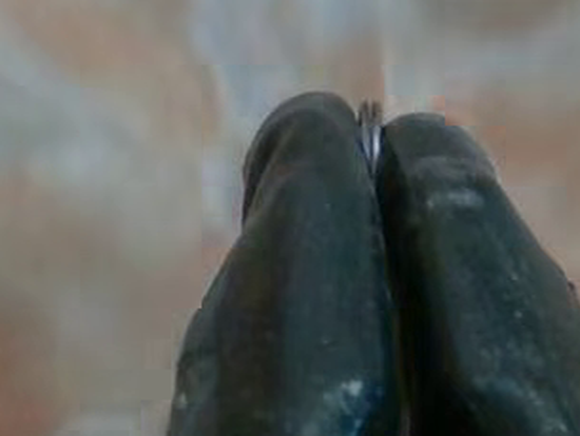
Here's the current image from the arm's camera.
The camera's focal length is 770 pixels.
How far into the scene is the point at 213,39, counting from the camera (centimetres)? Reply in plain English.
From the lens, the point at 213,39 is about 19.6 cm away.
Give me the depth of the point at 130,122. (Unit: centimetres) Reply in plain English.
The point at 130,122 has a depth from the camera of 20.4 cm.
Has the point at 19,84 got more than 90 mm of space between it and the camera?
Yes
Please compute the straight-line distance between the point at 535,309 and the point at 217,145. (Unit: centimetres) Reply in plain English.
Measured in 3D, the distance from the point at 535,309 to the point at 217,145 is 16.3 cm.
